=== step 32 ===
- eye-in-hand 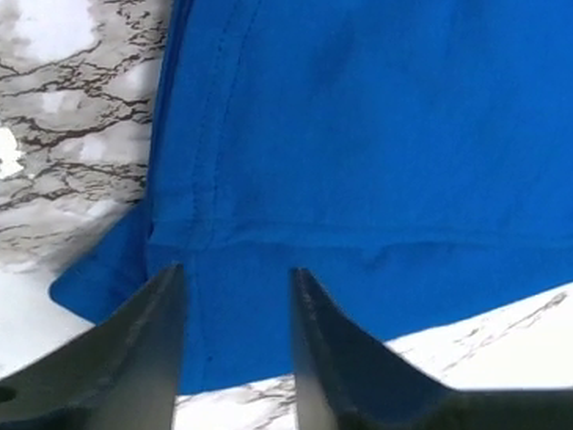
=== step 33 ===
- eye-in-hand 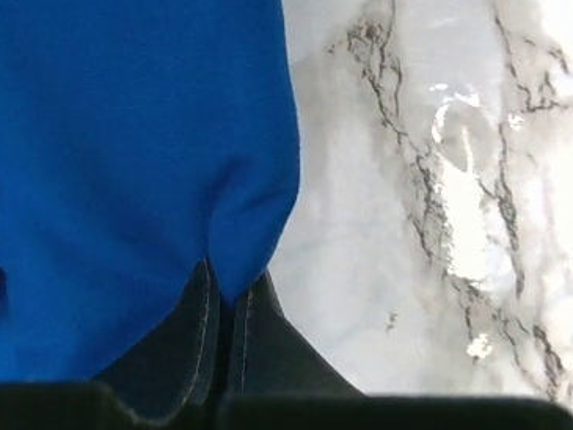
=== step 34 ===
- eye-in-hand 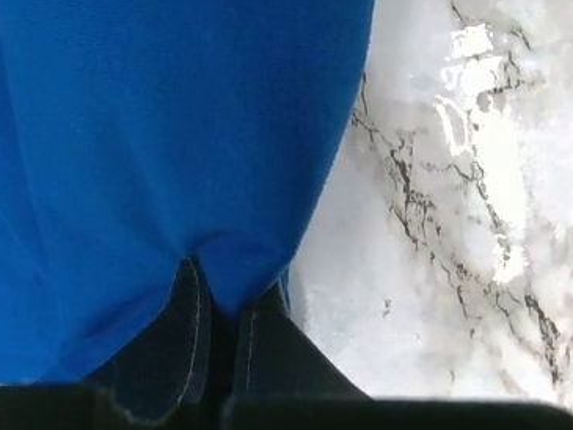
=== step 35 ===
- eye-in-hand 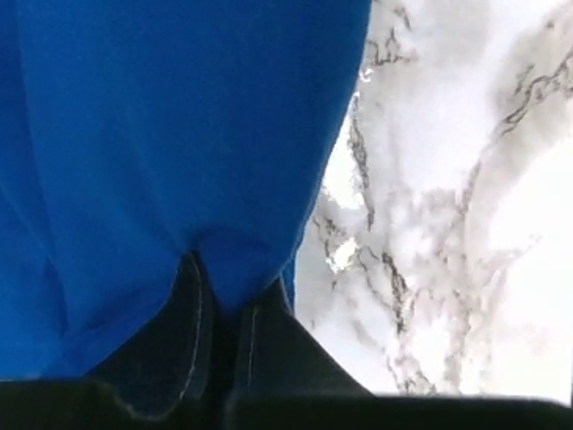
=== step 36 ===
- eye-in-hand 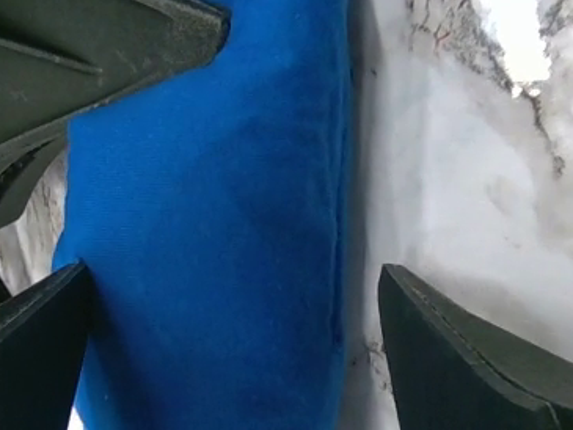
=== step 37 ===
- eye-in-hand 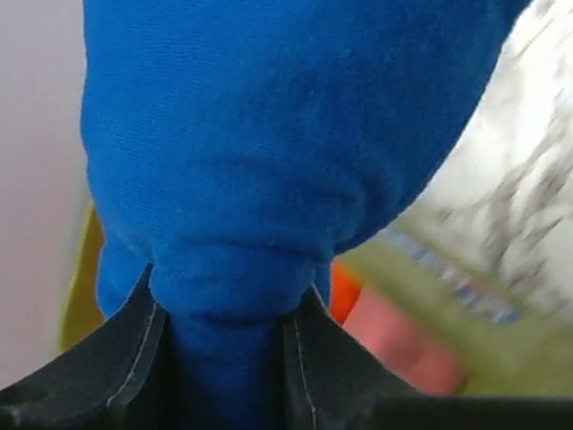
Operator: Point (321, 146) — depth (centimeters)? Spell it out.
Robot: nine centimetres
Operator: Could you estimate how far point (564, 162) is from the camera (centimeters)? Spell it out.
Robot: forty centimetres
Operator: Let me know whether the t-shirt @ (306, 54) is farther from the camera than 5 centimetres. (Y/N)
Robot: Y
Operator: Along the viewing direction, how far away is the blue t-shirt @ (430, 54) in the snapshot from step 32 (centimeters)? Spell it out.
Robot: eighteen centimetres
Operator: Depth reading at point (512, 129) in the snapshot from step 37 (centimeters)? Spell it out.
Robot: forty-two centimetres
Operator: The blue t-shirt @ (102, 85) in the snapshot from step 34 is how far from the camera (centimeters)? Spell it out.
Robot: thirteen centimetres
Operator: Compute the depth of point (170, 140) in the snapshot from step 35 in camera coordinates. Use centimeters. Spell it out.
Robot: twelve centimetres
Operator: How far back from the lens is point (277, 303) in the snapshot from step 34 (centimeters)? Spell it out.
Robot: twelve centimetres
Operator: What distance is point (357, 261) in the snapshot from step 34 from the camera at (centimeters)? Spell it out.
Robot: eighteen centimetres
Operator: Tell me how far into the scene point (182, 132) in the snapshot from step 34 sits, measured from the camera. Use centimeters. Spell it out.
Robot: twelve centimetres
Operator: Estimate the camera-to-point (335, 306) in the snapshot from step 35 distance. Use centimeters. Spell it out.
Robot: twenty centimetres
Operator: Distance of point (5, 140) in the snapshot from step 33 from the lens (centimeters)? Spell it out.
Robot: fifteen centimetres
